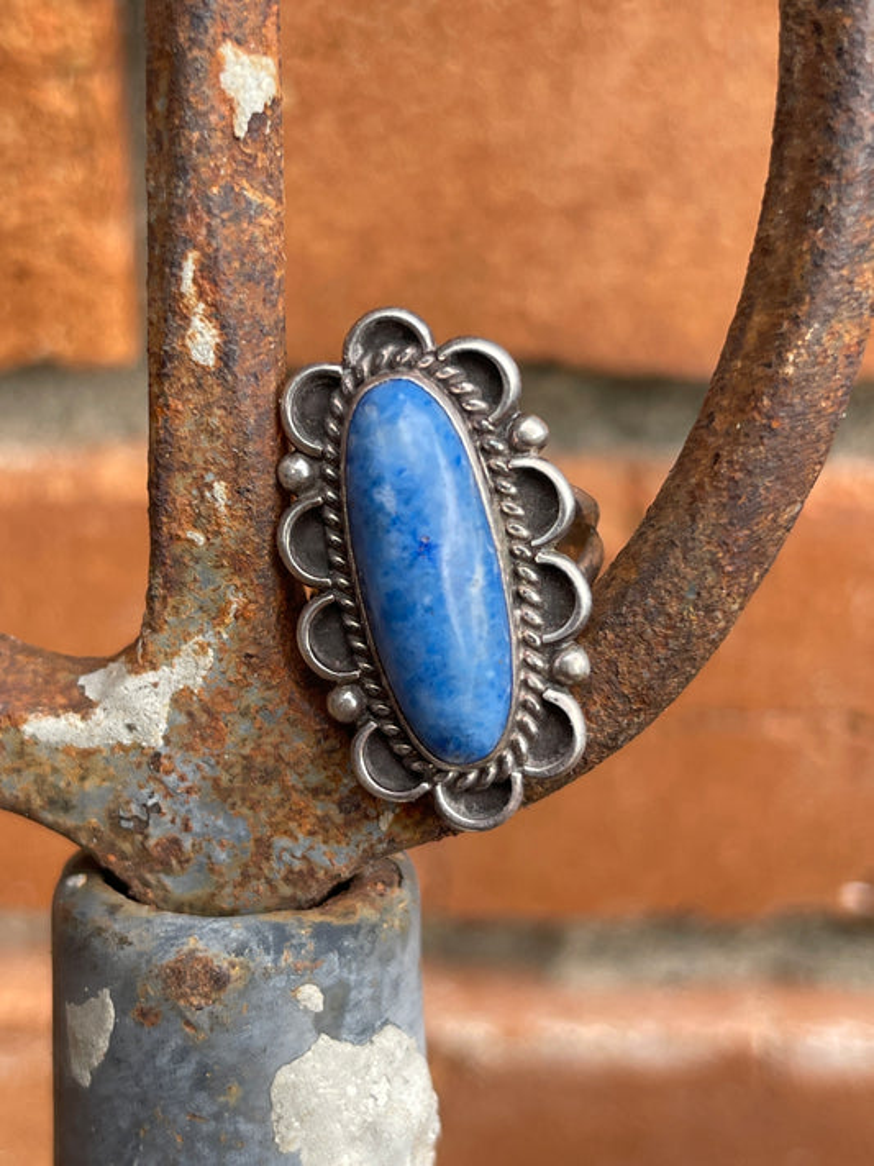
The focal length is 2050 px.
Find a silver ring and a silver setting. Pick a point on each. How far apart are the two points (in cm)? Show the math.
Silver ring: at (435, 569), depth ≈ 11.8 cm
Silver setting: at (518, 545), depth ≈ 12.0 cm
Offset across the image ≈ 0.5 cm
Depth offset = 12.0 - 11.8 = 0.2 cm
Distance = √(offset across the image² + depth offset²) = √(0.5² + 0.2²) = 0.5 cm
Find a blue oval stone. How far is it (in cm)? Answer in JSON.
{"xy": [430, 571], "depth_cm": 11.8}
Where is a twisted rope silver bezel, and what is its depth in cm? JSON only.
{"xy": [515, 558], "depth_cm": 12.1}
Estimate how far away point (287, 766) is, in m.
0.126
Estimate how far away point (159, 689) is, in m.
0.126
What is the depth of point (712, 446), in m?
0.119
